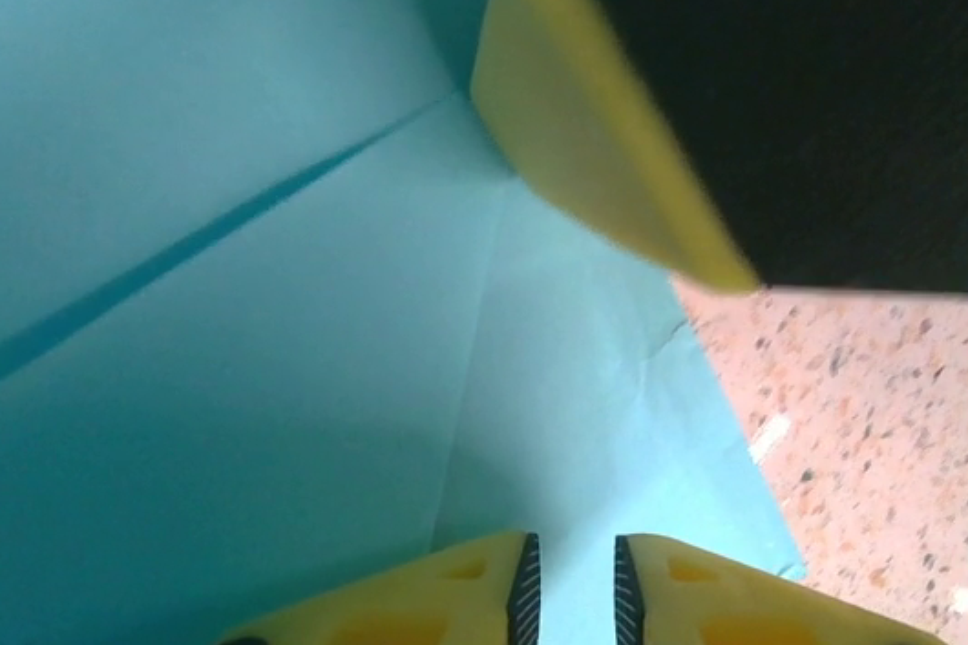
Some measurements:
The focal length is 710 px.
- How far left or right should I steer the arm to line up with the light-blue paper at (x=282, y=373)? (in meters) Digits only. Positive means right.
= -0.033
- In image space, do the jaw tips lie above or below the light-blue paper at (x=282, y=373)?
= below
